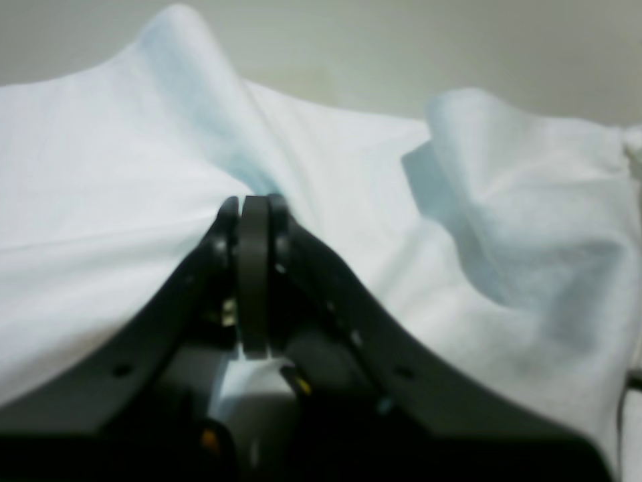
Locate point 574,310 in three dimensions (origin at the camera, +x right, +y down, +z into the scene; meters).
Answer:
(0.085, 0.023, 0.132)

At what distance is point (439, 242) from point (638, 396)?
3.40 inches

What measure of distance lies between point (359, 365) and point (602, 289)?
10.7 cm

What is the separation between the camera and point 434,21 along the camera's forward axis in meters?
0.217

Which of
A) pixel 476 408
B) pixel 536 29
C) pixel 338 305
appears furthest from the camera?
pixel 536 29

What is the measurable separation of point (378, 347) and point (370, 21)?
208 mm

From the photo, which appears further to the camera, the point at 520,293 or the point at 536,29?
the point at 536,29

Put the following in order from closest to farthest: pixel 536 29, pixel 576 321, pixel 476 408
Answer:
pixel 476 408 < pixel 576 321 < pixel 536 29

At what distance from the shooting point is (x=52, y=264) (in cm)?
14.0

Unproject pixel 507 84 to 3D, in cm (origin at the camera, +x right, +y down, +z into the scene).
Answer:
(9.9, -8.4, 20.7)

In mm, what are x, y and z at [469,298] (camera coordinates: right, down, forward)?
(61, 24, 158)

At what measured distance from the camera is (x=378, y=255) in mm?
165

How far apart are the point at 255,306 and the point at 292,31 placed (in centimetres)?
17.8

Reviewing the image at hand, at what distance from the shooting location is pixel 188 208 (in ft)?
0.508

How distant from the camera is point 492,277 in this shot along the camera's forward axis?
0.155 metres

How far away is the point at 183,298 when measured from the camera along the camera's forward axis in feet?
0.245

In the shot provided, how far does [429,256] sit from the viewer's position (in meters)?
0.165

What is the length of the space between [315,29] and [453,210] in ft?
0.429

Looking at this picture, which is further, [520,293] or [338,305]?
[520,293]

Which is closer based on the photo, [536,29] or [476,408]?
[476,408]

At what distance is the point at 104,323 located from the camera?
13.5 cm

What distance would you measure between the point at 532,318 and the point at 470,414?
106 mm

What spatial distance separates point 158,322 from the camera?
0.223 ft
